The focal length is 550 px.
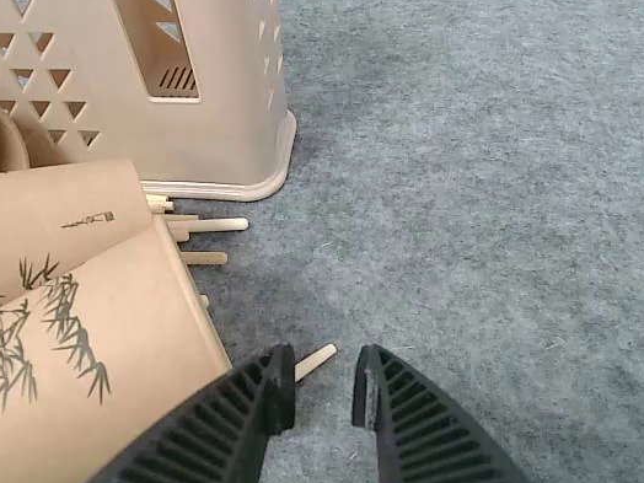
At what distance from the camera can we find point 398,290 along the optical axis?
0.758 feet

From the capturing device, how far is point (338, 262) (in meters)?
0.24

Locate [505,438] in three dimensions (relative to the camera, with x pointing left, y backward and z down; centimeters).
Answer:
(-6.3, -18.9, 6.8)

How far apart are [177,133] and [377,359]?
0.16m

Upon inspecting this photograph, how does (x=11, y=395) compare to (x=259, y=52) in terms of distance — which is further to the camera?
(x=259, y=52)

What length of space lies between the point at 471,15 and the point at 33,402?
351mm

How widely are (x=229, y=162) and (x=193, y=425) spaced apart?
17.5 cm

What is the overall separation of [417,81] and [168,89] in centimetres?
14.2

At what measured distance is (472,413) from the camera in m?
0.20

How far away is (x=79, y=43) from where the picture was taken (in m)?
0.21

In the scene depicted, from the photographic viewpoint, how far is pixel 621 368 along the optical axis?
0.662 feet

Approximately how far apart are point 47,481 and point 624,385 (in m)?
0.19

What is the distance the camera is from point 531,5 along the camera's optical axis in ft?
1.24

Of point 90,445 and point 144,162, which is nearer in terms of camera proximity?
point 90,445

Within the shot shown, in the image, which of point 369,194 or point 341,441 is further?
point 369,194

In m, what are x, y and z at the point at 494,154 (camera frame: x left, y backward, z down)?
(-0.089, -0.284, -0.045)

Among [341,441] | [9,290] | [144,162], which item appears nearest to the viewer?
[9,290]

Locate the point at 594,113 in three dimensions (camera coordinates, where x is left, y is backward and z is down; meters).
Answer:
(-0.148, -0.299, -0.069)

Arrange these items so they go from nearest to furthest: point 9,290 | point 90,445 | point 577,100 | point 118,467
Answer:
1. point 118,467
2. point 90,445
3. point 9,290
4. point 577,100

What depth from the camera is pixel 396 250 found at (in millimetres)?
246

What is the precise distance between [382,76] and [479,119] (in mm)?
68

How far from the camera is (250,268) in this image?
244mm

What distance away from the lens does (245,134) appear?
0.25m
